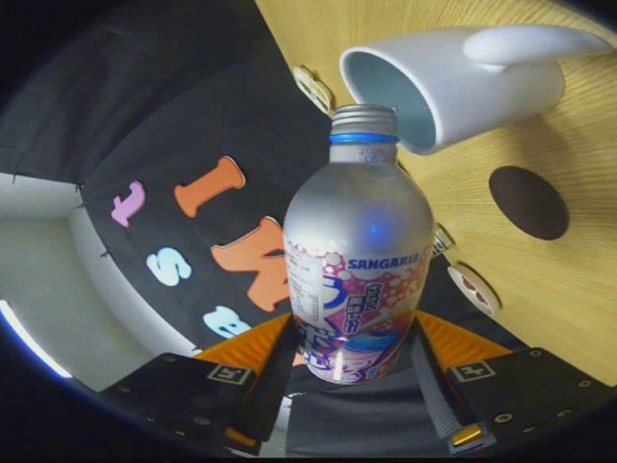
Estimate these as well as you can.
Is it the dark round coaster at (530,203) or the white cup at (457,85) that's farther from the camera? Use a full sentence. Of the dark round coaster at (530,203) and the white cup at (457,85), the camera is farther from the dark round coaster.
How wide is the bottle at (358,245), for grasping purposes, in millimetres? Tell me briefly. Width-wise, the bottle at (358,245) comes in at 59 millimetres.
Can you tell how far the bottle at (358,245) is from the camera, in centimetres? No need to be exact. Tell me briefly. The depth of the bottle at (358,245) is 9 centimetres.
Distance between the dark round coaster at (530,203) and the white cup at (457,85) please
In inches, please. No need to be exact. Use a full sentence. The distance separating the dark round coaster at (530,203) and the white cup at (457,85) is roughly 7 inches.
